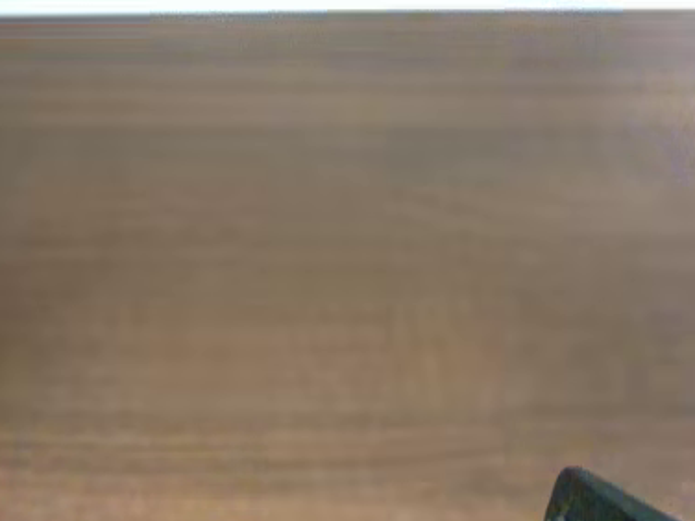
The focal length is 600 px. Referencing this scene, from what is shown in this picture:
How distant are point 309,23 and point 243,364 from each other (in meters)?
0.337

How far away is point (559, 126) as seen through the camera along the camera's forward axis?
1.580ft

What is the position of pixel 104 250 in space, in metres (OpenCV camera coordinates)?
(-0.164, -0.007, 0.389)

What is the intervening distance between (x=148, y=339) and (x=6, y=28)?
36.3 cm

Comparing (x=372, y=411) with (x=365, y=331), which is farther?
(x=365, y=331)

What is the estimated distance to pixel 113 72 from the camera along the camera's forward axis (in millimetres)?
492

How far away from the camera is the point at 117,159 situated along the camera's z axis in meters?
0.436

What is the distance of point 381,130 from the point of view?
469mm

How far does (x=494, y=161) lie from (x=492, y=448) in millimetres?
215

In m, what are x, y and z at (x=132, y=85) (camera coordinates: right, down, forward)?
(-0.179, -0.145, 0.484)

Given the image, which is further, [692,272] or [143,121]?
[143,121]

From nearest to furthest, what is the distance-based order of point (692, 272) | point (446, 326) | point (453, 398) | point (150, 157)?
point (453, 398)
point (446, 326)
point (692, 272)
point (150, 157)

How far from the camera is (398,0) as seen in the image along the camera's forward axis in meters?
0.554

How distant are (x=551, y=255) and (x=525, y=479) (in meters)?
0.151

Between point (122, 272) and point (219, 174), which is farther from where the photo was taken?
point (219, 174)

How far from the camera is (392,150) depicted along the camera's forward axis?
458 mm

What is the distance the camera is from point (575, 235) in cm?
42.2

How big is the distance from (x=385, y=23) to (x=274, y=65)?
113mm

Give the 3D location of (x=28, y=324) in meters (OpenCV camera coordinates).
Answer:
(-0.200, 0.040, 0.353)

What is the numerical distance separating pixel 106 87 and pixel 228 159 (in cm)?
13.6

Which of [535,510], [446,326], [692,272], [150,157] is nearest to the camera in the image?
[535,510]

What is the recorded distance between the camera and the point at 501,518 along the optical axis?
312mm

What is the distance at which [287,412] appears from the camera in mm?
334
